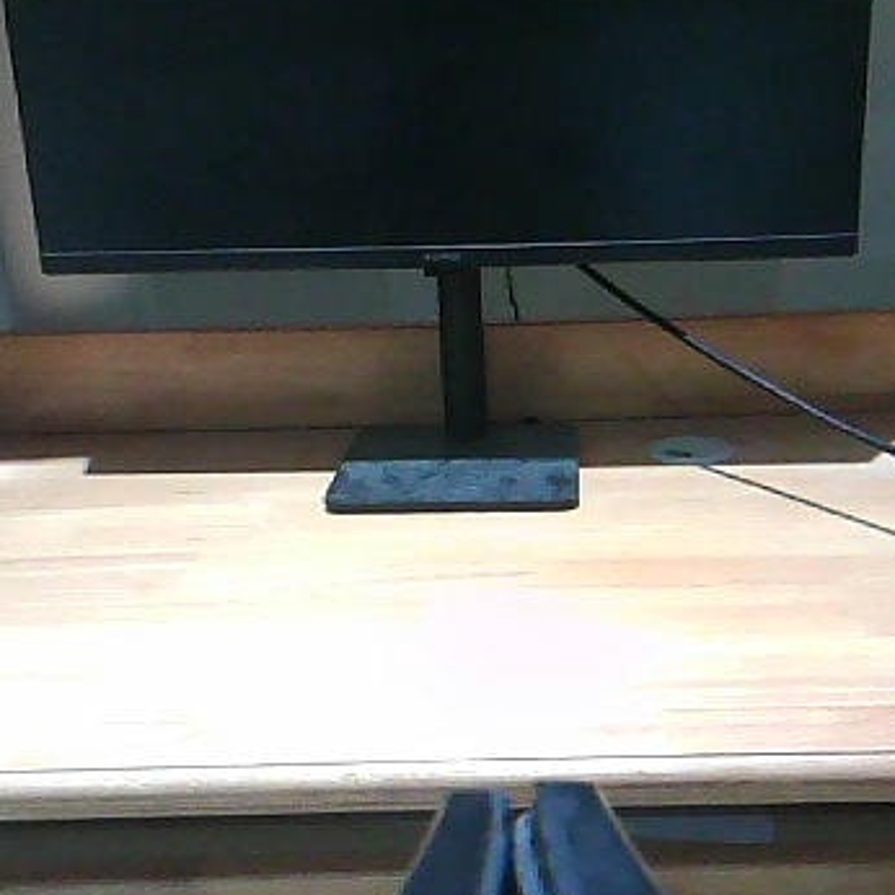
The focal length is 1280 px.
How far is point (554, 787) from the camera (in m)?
0.112
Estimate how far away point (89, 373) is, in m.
1.030
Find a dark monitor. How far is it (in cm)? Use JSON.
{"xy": [446, 130], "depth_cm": 81.4}
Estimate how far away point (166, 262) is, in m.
0.850
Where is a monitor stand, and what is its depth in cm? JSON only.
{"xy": [456, 466], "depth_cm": 91.6}
